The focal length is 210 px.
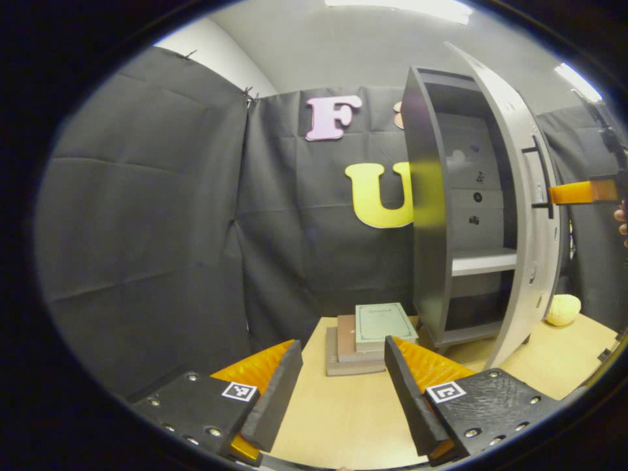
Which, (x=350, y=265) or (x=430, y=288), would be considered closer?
(x=430, y=288)

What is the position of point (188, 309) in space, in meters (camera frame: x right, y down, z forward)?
(-0.493, 0.312, 0.647)

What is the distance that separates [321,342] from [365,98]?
4.511 feet

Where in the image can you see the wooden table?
(331,411)

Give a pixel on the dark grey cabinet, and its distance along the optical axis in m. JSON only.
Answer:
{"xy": [426, 197], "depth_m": 0.530}

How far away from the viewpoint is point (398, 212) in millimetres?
830

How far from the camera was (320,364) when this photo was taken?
0.567 metres

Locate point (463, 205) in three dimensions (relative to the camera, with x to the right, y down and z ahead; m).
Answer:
(0.558, -0.135, 0.634)

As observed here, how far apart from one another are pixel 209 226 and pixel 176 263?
0.236m

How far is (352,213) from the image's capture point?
2.898ft

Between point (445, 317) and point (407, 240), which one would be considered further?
point (407, 240)

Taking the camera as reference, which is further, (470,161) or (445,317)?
(470,161)

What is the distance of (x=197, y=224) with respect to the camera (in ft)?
2.460

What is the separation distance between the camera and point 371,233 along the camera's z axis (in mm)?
868

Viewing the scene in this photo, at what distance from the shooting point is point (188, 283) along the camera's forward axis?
2.216 feet

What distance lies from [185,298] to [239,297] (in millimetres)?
310

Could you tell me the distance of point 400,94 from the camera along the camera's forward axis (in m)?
0.868

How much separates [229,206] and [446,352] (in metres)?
1.117

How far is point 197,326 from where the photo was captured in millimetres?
665
